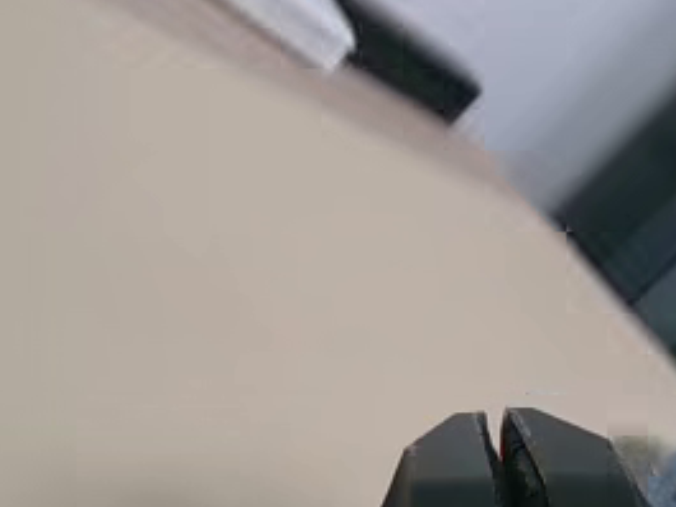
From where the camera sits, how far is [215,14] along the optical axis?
54.5 cm

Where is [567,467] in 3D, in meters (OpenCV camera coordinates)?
(0.018, 0.017, 0.078)

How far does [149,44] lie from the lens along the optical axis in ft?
1.401

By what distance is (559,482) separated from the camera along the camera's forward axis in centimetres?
7.5

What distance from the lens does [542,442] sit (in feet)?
0.268

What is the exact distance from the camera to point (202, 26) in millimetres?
510

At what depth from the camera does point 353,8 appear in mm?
661

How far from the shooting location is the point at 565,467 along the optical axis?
3.08 inches

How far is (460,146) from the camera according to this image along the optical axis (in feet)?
2.483

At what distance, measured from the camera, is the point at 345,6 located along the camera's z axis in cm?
65.9
